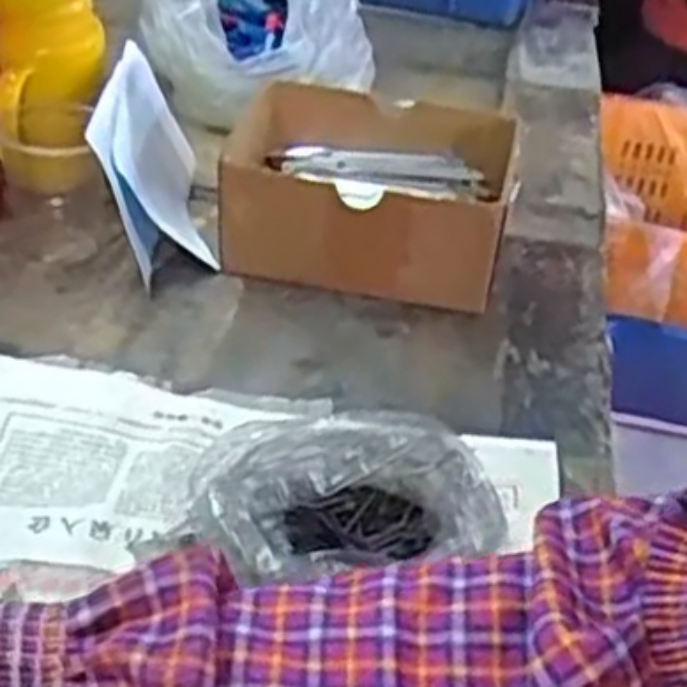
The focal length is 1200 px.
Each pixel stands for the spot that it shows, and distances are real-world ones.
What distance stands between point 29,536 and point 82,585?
38 mm

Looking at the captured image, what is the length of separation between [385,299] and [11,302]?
0.673 ft

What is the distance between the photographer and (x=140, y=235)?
0.67 meters

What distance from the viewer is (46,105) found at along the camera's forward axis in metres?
0.69

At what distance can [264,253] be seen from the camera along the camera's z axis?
0.66m

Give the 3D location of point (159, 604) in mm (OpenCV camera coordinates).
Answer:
(-52, 74, 338)

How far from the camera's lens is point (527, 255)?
734 millimetres

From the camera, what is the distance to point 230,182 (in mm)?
637

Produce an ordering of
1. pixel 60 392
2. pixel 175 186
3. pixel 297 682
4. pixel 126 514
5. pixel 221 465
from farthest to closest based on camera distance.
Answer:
pixel 175 186 → pixel 60 392 → pixel 126 514 → pixel 221 465 → pixel 297 682

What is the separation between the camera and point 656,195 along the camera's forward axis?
1305 millimetres

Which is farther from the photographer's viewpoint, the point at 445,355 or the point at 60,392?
the point at 445,355

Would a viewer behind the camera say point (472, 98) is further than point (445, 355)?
Yes

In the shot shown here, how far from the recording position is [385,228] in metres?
0.65

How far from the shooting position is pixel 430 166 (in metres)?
0.73

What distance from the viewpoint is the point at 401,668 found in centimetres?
33.5

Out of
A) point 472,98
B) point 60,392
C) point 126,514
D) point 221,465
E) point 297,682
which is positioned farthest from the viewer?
point 472,98

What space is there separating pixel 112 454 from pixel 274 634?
0.21 m

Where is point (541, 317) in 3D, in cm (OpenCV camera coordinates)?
(11.1, -1.5, 68.2)

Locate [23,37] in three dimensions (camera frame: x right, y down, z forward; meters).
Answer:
(-0.178, -0.170, 0.679)

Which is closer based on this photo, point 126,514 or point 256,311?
point 126,514

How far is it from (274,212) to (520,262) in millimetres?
168

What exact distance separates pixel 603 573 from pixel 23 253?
1.423 ft

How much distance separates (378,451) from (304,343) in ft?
0.50
